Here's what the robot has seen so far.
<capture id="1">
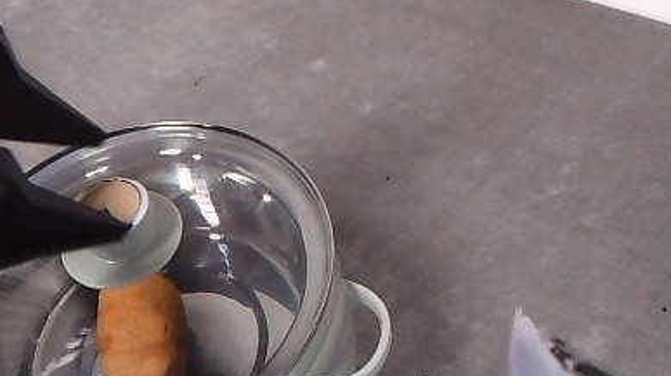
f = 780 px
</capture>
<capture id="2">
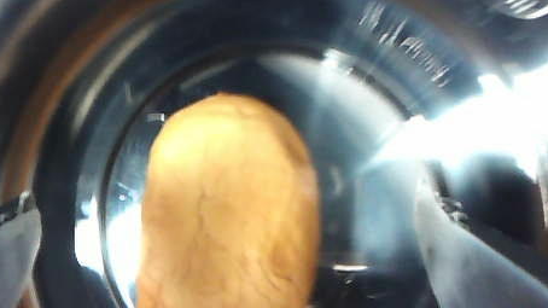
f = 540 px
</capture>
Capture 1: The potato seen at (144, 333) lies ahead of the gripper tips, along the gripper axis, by 291 mm.
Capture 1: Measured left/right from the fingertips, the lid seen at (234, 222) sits 8 mm left.
